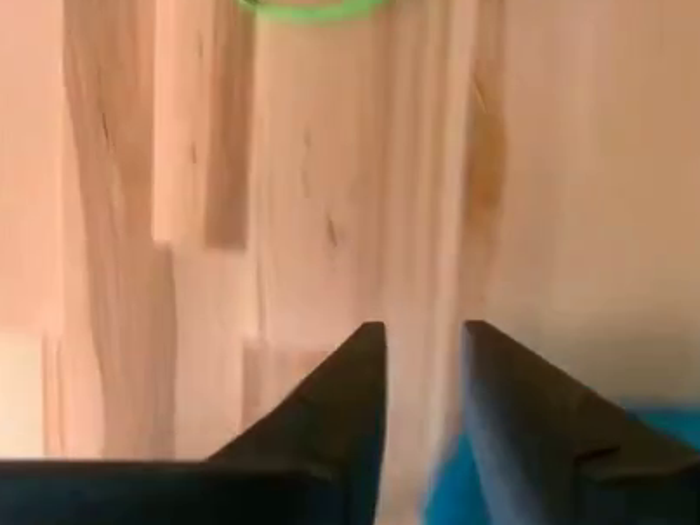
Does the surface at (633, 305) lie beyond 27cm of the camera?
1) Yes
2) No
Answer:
2)
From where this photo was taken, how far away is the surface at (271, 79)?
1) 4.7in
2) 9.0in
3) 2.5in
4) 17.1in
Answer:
2)
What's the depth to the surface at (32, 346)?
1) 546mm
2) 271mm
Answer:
2)
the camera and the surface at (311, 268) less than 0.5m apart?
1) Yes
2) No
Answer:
1)
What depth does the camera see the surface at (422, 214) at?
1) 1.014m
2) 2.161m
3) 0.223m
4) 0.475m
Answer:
3)
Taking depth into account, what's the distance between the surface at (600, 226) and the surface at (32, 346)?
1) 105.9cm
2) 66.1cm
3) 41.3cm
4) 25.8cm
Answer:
4)
